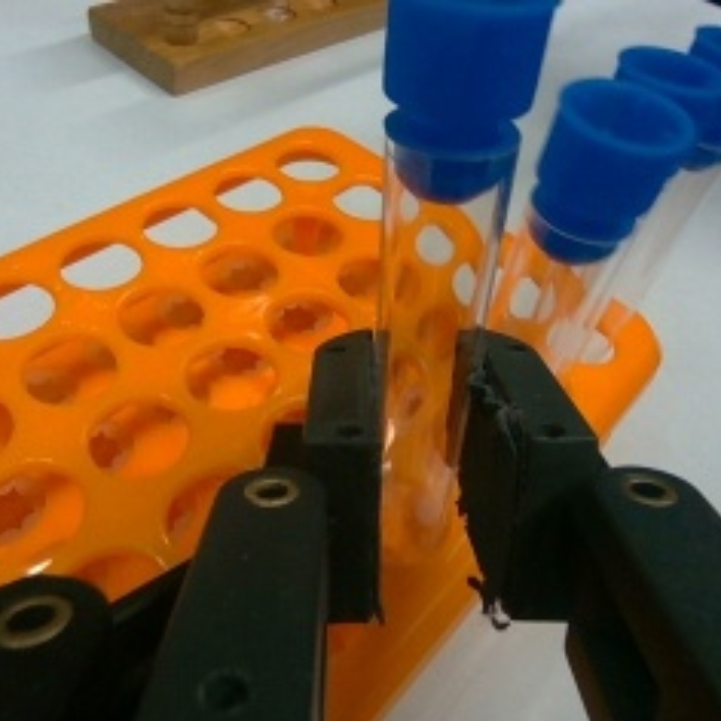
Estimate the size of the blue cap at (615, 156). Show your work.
Actual size ≈ 2.1 cm
Endpoints: (582, 260), (638, 86)
Apparent size = √((638 − 582)² + (260 − 86)²) = 183 px
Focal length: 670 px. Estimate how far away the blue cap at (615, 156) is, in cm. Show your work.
Depth = focal length × actual size / apparent size = 670 × 2.1 / 183 = 7.7 cm
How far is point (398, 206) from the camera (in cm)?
6.9
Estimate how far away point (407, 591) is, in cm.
9.7
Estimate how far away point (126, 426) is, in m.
0.128
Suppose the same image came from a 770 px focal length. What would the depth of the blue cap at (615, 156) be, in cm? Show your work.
Depth = focal length × actual size / apparent size = 770 × 2.1 / 183 = 8.8 cm
